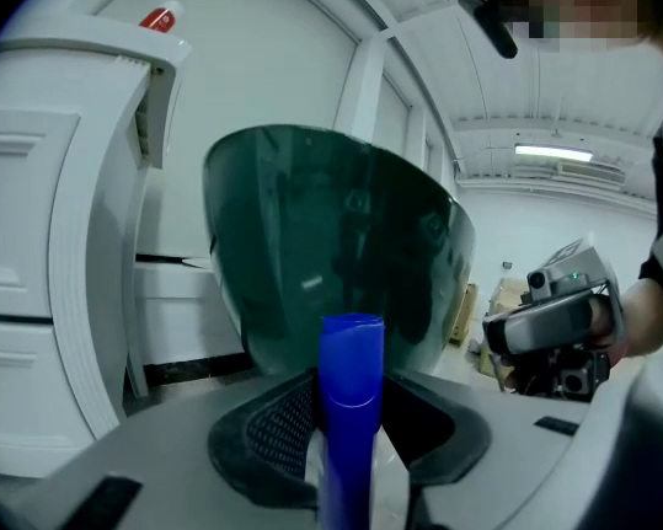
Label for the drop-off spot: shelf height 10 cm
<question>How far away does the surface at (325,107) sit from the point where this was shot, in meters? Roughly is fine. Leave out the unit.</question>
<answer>1.1</answer>
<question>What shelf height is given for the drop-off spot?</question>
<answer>10 cm</answer>
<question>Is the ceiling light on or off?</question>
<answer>The ceiling light is on.</answer>
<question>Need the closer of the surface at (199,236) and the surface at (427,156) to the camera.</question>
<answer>surface at (199,236)</answer>
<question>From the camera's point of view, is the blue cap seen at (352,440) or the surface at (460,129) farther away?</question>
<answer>surface at (460,129)</answer>
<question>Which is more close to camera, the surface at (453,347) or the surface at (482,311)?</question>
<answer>surface at (453,347)</answer>
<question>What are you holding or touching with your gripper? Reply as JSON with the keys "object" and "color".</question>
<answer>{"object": "cylindrical item", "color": "blue"}</answer>
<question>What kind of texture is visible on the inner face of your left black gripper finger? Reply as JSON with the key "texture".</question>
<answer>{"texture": "grid of small raised bumps"}</answer>
